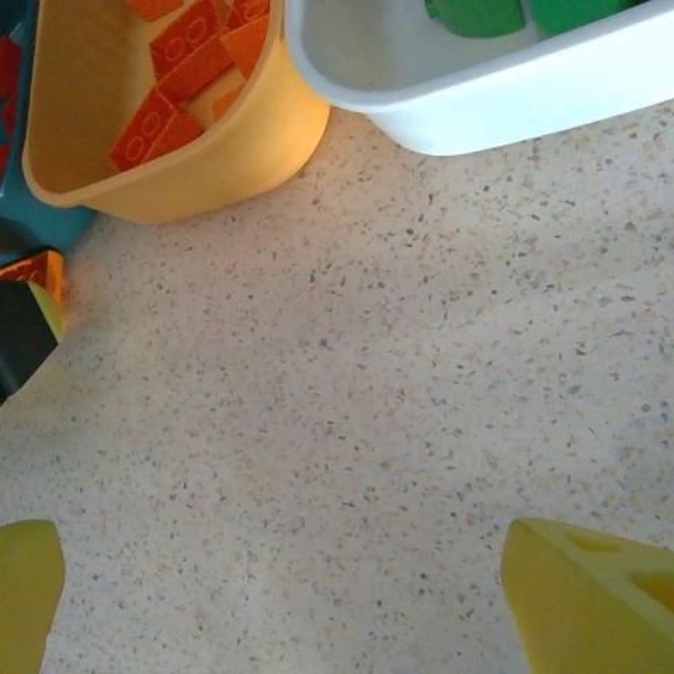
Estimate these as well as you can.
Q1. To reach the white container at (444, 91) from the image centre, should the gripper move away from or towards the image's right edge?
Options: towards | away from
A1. towards

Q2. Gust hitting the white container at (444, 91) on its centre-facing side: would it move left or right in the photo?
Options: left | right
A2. right

